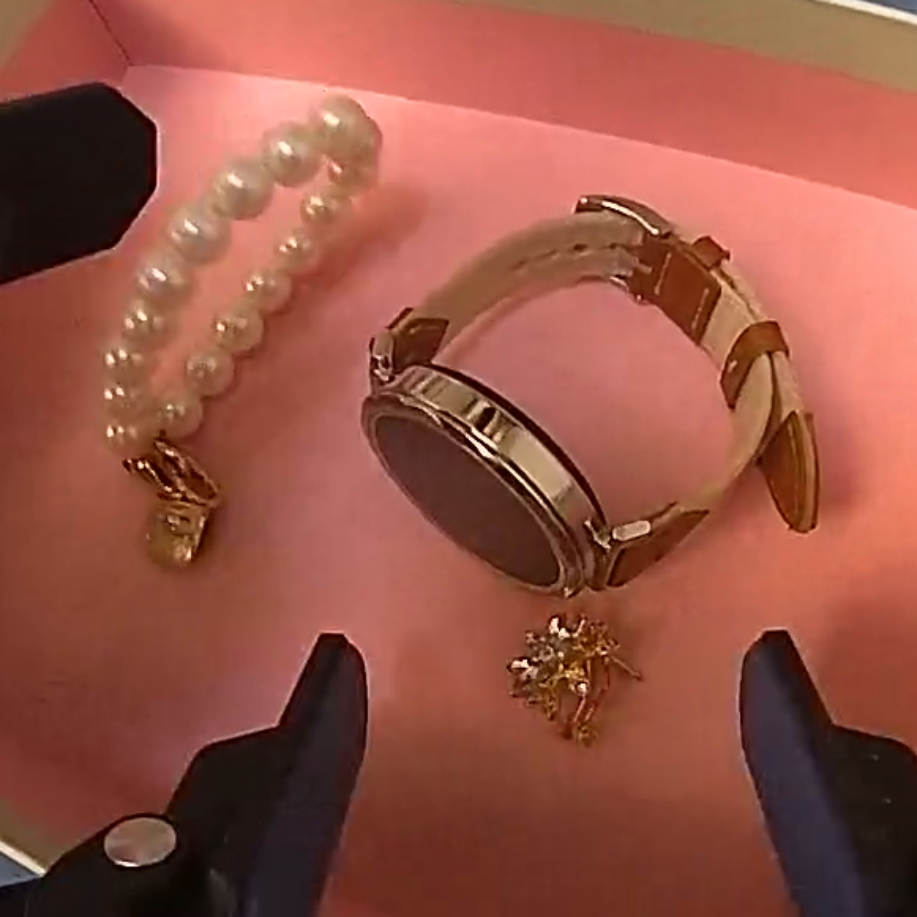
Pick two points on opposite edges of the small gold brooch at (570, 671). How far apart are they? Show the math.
True span: about 1.8 cm
Edges: (540, 716), (606, 621)
Span in the image = sqrt((606 - 540)^2 + (716 - 621)^2) = 116 px
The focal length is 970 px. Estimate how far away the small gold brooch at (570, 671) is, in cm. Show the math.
Distance = focal length * true span / span in the image = 970 * 1.8 / 116 = 15.1 cm
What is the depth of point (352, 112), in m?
0.16
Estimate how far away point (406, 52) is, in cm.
17.5
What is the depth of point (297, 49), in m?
0.18
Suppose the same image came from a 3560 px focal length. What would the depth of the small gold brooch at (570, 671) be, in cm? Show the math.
Distance = focal length * true span / span in the image = 3560 * 1.8 / 116 = 55.2 cm
